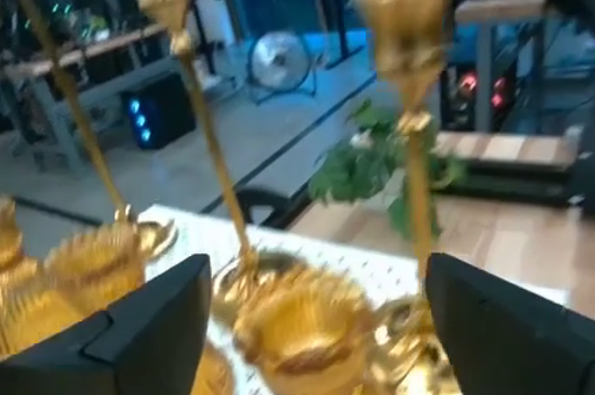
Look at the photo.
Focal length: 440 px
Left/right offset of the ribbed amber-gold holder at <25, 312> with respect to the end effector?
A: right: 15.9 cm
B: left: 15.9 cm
B
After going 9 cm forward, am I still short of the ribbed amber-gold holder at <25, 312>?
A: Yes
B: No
A
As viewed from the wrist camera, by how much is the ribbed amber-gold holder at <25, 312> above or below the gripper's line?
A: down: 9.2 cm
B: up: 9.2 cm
A
